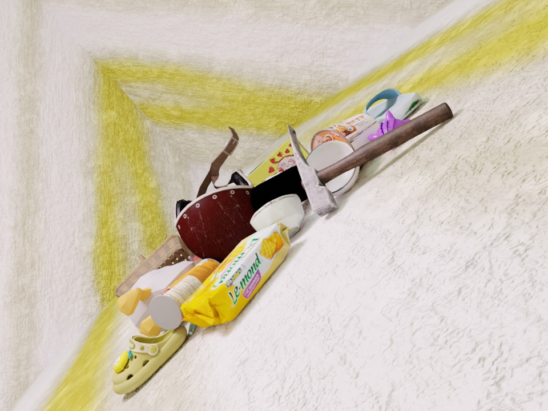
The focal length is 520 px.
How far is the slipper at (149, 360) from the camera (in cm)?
106.2
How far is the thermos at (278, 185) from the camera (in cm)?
122.9
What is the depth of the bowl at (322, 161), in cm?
107.7
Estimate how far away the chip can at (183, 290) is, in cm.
113.3
